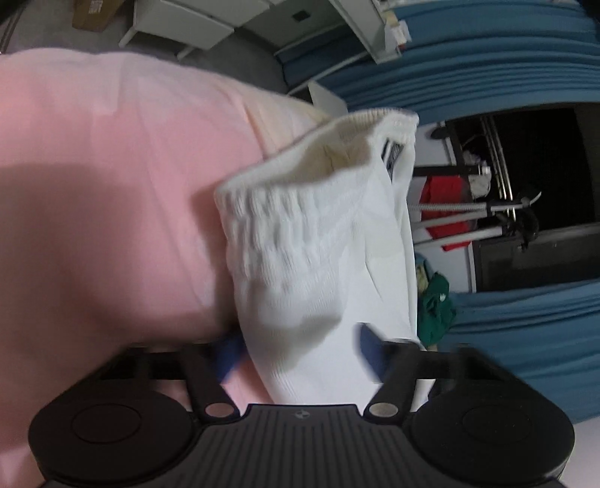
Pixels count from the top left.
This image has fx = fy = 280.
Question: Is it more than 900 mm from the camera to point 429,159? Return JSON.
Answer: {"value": true}

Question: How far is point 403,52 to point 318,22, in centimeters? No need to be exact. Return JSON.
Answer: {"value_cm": 59}

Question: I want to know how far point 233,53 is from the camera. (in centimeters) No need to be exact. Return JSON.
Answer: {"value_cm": 122}

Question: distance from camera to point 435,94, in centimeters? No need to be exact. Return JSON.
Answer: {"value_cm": 135}

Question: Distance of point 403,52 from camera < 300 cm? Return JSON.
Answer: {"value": true}

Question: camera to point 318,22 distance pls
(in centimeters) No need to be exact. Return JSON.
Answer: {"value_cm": 134}

